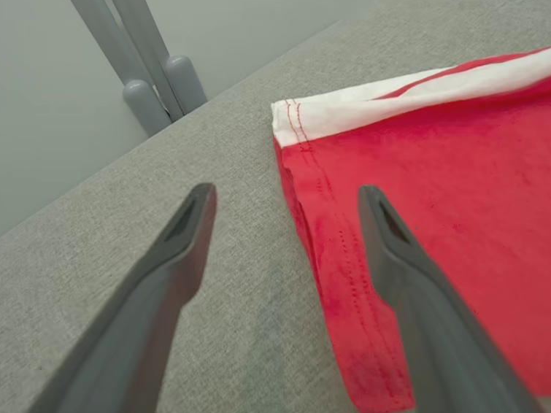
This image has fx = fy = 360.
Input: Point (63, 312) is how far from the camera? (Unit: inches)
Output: 7.2 in from the camera.
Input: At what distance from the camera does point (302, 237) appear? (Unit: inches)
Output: Roughly 7.1 in from the viewpoint.
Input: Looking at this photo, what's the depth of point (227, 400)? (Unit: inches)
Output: I'd estimate 5.9 in.
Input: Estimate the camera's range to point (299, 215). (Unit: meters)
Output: 0.185 m, roughly.
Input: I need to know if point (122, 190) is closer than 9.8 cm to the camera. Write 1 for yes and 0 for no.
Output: 0
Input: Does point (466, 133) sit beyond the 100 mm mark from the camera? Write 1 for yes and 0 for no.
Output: 1
